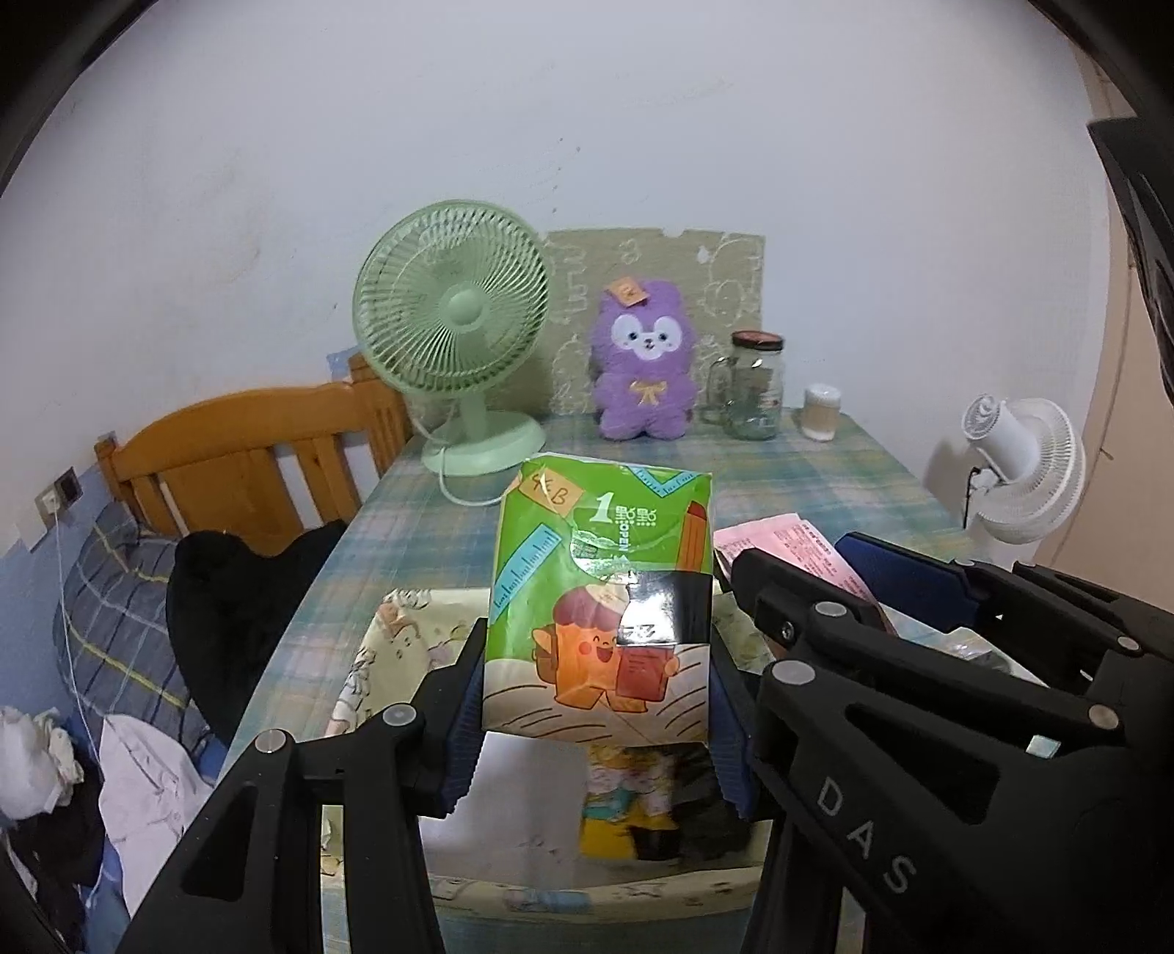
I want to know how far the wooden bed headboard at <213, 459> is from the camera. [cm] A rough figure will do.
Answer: 67
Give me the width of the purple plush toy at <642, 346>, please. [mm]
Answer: 130
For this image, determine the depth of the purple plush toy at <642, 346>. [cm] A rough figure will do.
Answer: 55
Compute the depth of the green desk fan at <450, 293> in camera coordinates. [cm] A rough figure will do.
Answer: 39
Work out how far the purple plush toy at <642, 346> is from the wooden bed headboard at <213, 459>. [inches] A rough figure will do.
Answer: 33
